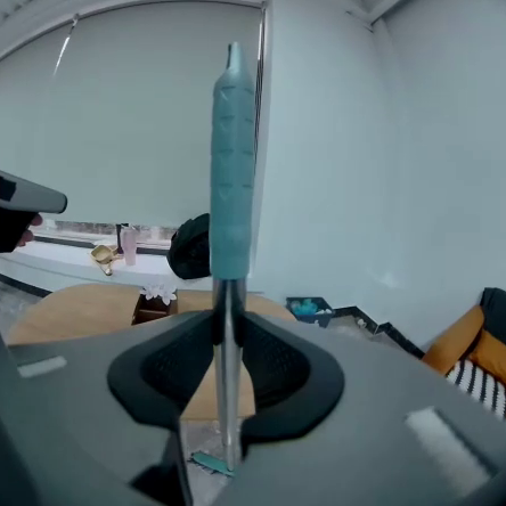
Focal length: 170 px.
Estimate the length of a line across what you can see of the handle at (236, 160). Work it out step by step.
Real span ≈ 2.1 cm
Edges: (211, 160), (254, 161)
Span in the image = sqrt((254 - 211)^2 + (161 - 160)^2) = 43 px
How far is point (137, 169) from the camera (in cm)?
101.5
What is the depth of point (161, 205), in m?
1.09
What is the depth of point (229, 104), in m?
0.07
